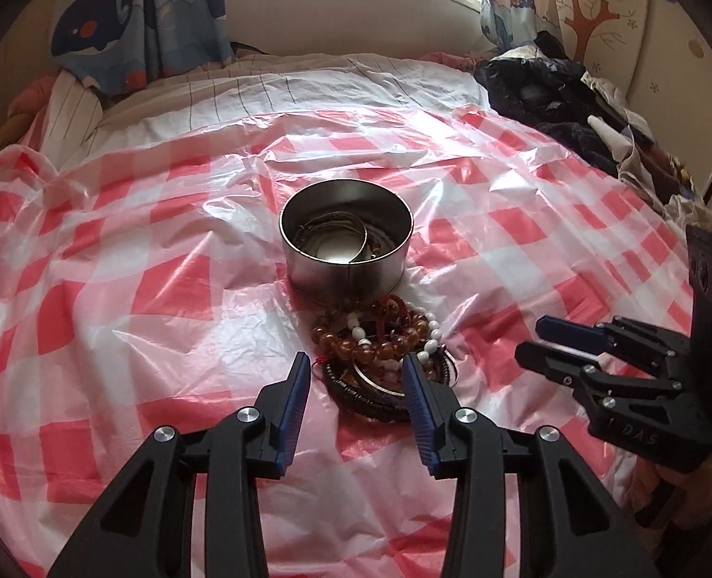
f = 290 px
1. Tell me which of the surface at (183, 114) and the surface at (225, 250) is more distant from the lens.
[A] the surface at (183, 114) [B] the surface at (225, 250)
A
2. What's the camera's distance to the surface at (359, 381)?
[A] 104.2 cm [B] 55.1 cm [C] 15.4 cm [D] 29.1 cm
C
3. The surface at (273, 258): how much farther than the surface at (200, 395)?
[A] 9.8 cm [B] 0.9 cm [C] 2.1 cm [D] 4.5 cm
A
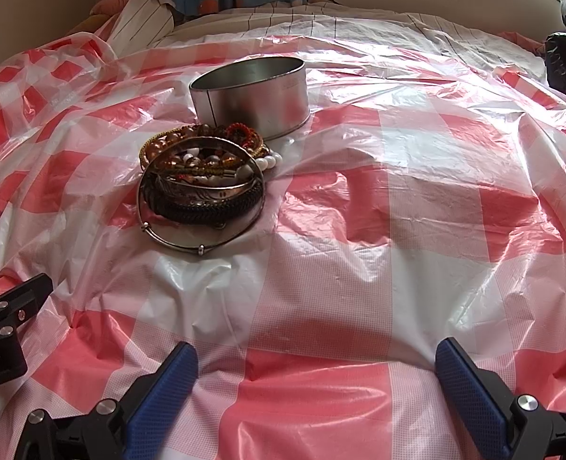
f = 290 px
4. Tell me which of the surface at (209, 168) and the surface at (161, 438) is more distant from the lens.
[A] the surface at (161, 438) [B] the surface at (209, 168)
B
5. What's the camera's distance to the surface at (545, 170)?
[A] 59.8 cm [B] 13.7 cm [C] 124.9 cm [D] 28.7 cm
B
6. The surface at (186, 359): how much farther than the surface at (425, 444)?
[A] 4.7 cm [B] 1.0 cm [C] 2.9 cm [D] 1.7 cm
C
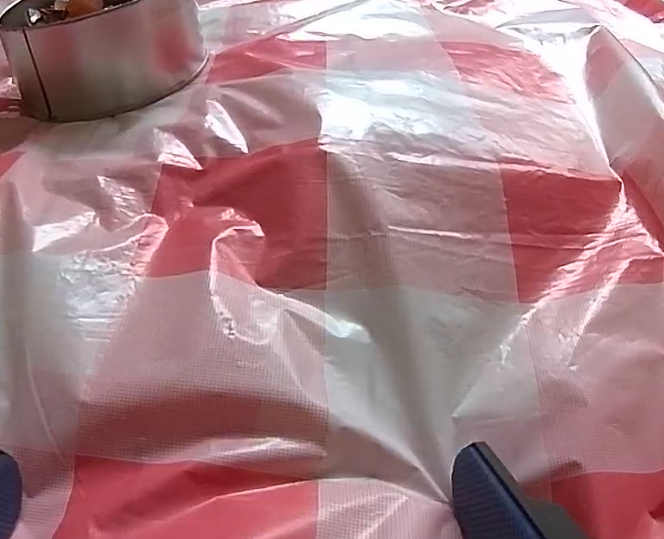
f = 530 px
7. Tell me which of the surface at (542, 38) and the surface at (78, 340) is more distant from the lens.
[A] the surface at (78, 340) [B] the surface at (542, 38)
B
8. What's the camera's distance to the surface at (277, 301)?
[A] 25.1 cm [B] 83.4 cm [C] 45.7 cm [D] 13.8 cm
D
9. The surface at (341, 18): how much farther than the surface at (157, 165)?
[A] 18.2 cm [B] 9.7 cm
B
